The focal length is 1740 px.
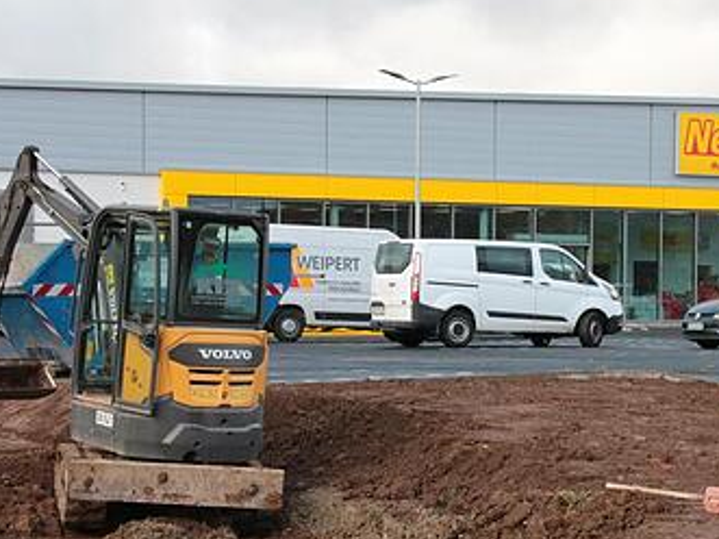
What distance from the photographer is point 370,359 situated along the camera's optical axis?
2709 centimetres

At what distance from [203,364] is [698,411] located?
655cm

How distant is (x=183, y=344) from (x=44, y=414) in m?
7.57

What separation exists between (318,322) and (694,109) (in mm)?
20880

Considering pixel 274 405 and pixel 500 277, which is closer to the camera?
pixel 274 405

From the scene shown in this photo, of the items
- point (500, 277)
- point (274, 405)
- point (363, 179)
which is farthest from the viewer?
point (363, 179)

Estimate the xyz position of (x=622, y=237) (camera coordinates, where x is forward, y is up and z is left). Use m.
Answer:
(52.23, 0.96, -7.95)

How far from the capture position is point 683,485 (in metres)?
13.6

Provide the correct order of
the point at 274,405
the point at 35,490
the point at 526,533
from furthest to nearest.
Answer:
the point at 274,405, the point at 35,490, the point at 526,533

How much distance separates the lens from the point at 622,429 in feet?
53.8

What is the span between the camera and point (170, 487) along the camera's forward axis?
13.2 metres

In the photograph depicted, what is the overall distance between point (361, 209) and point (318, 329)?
16.0 meters

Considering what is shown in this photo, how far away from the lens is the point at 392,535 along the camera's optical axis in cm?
1345

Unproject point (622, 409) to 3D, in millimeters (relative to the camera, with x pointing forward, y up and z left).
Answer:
(17683, -1441, -2691)

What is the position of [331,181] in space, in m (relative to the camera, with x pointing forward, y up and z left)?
(51.26, 2.58, 0.82)

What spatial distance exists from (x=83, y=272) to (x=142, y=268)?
0.90 meters

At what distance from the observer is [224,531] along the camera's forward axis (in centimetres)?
1329

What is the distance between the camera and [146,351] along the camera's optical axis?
1330 cm

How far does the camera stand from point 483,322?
1239 inches

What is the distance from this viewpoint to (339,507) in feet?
48.6

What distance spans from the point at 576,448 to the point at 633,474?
1.37m

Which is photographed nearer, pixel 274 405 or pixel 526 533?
pixel 526 533

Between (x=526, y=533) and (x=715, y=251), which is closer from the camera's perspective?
(x=526, y=533)
